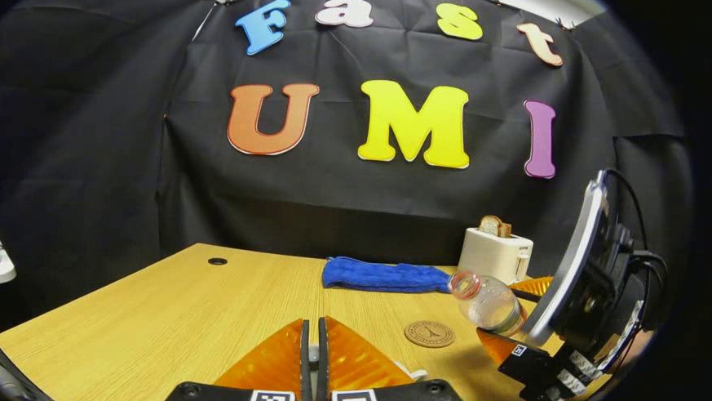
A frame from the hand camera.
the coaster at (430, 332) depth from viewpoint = 36 centimetres
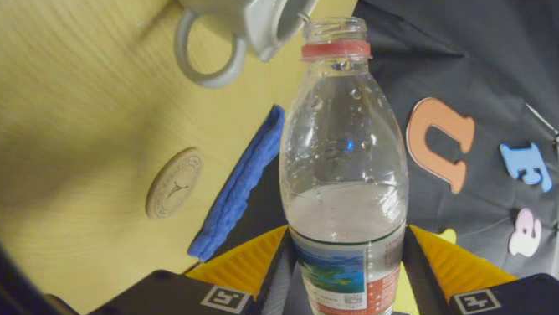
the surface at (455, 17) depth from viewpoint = 81 centimetres
